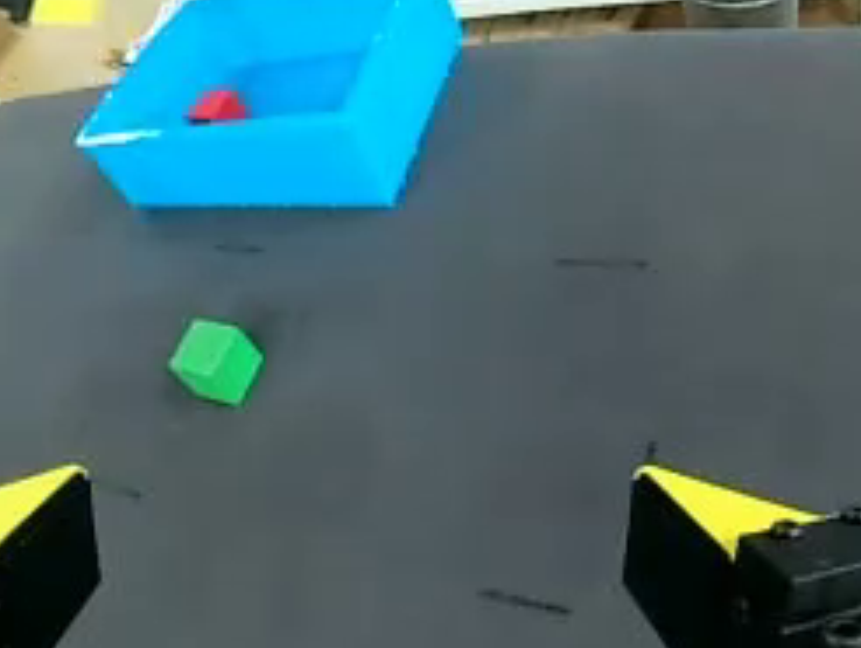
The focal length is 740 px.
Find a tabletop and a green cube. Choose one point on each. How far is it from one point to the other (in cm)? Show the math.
Tabletop: at (782, 278), depth ≈ 29.3 cm
Green cube: at (218, 359), depth ≈ 35.2 cm
Difference across the image ≈ 25.9 cm
Depth difference = 35.2 - 29.3 = 5.9 cm
Distance = sqrt(difference across the image^2 + depth difference^2) = sqrt(25.9^2 + 5.9^2) = 26.6 cm
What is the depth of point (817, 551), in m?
0.070
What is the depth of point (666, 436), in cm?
27.0
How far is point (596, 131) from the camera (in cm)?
39.9
